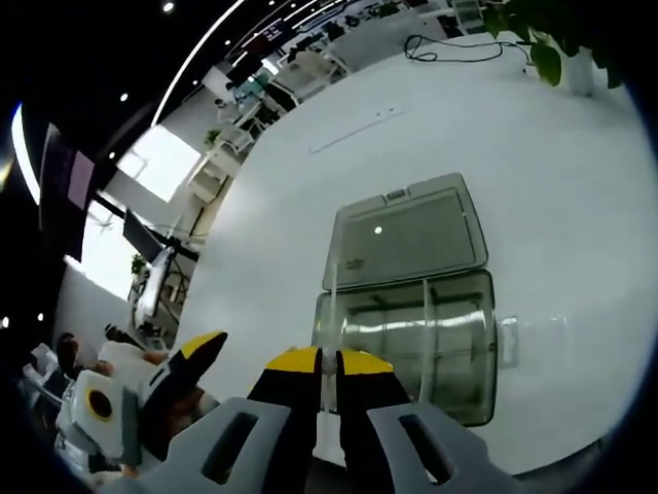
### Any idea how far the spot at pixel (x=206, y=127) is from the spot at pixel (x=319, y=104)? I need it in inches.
214.5 in

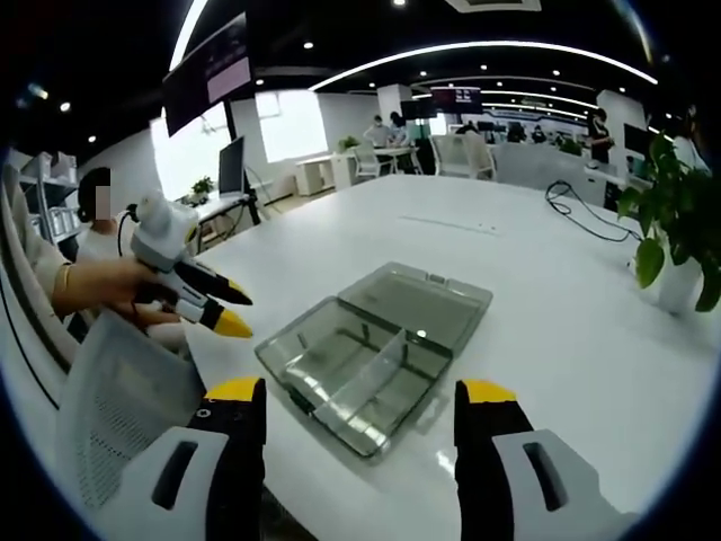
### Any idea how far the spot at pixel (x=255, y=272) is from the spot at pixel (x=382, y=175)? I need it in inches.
133.3 in

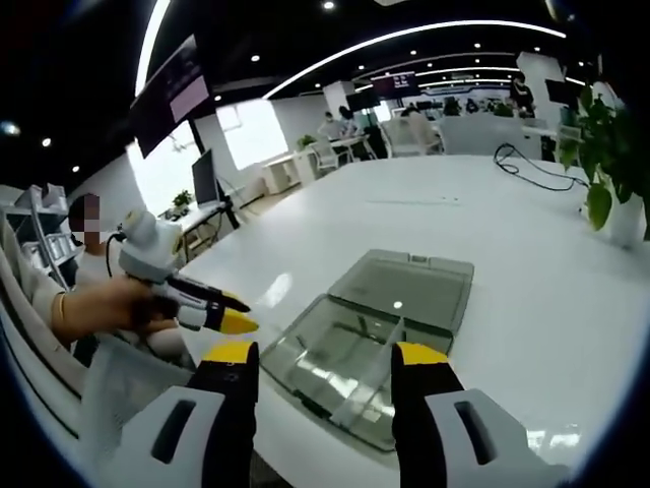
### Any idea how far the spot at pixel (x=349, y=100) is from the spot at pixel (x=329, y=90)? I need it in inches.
94.7 in

